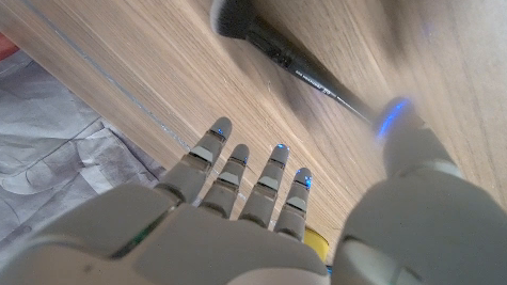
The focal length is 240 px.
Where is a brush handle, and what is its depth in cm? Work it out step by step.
Position in the image: (265, 37)
Endpoints: (250, 26), (371, 122)
Size in pixels = √((371 − 250)² + (122 − 26)²) = 154 px
True size ≈ 11.2 cm
Distance from the camera = focal length × true size ÷ size in pixels = 240 × 11.2 ÷ 154 = 17.5 cm
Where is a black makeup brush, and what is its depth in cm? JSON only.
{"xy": [236, 21], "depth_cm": 16.0}
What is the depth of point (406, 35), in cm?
13.1
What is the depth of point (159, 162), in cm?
63.3
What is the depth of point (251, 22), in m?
0.16
